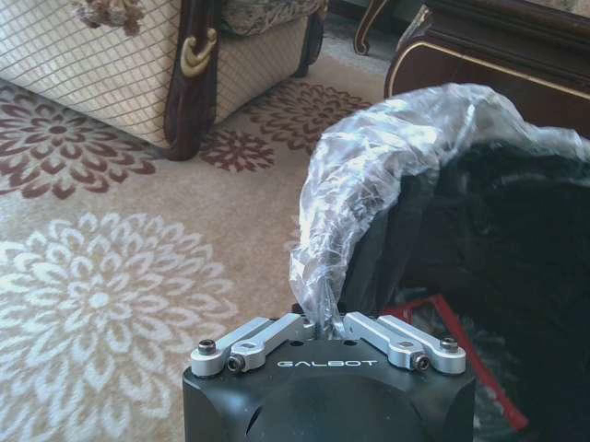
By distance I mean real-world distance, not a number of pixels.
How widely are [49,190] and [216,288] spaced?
1.445 feet

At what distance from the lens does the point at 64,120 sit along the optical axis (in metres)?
0.973

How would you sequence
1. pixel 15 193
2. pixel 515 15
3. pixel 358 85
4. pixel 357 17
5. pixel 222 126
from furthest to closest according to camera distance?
pixel 357 17, pixel 358 85, pixel 222 126, pixel 15 193, pixel 515 15

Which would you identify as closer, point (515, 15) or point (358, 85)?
point (515, 15)

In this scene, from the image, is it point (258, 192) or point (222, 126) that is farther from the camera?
point (222, 126)

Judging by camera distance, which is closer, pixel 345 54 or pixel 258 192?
pixel 258 192

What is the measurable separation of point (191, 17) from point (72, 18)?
0.268 m

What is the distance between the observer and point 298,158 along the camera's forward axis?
1.070m

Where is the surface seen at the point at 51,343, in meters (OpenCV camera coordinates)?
(-0.374, 0.176, 0.546)

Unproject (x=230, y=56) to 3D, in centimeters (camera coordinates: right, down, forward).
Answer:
(-17.5, -44.6, 94.6)

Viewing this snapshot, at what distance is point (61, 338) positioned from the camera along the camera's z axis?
1.819 feet

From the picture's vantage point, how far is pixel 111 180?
2.746 ft

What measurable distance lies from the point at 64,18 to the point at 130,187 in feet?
1.265

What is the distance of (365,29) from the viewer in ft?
6.242

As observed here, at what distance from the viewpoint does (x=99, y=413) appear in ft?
1.609

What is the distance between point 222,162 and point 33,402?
662mm

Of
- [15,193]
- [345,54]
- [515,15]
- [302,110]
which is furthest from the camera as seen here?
[345,54]

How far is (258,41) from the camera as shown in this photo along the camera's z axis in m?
1.048

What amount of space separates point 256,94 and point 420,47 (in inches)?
25.20

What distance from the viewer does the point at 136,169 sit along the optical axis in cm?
88.4

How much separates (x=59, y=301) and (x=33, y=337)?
67 millimetres

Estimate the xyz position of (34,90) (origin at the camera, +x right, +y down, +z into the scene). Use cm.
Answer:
(-67.2, -34.9, 91.8)

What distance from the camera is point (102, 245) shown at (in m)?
0.698
